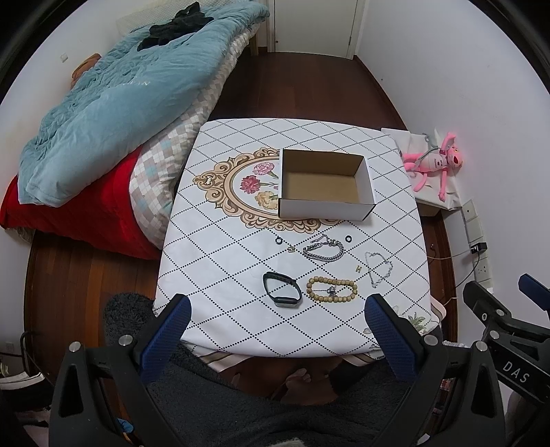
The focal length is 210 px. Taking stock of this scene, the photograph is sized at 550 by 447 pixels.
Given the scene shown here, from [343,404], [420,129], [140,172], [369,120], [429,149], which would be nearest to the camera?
[343,404]

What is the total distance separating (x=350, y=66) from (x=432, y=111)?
1309 mm

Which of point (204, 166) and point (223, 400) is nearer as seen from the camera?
point (223, 400)

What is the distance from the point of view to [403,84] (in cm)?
97.0

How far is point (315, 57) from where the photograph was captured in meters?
1.598

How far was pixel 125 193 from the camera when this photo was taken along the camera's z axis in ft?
1.326

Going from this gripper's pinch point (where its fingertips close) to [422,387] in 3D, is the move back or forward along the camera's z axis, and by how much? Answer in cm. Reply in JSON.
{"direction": "back", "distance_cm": 9.0}

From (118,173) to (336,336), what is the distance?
596 millimetres

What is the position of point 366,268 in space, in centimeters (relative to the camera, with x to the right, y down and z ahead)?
(17.5, 6.7, 38.1)

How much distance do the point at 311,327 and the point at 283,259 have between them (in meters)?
0.135

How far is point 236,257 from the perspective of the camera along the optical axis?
0.387 metres

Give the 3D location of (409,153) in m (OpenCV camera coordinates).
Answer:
(0.646, -0.391, 0.828)

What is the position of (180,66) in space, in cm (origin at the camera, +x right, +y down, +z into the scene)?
(-29.9, -51.8, 45.0)

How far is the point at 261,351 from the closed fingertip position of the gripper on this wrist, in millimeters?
259

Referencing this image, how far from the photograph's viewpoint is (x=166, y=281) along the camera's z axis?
1.192 ft

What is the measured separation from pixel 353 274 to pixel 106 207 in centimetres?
61.4

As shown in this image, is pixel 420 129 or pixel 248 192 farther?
pixel 420 129

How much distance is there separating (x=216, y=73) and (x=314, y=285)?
0.796m

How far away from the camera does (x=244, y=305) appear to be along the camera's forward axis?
355mm

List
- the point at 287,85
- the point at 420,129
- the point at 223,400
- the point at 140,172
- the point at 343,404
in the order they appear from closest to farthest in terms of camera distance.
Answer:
the point at 223,400
the point at 343,404
the point at 140,172
the point at 420,129
the point at 287,85

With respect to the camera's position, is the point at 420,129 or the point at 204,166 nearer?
the point at 204,166

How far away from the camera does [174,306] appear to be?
9.3cm

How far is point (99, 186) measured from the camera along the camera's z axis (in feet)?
1.269

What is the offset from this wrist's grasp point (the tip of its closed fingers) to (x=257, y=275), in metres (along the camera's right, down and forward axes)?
(-0.035, 0.040, 0.245)

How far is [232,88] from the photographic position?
1316mm

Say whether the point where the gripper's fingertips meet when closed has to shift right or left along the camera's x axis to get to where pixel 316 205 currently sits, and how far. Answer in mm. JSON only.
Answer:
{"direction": "right", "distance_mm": 70}

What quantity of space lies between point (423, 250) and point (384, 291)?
143mm
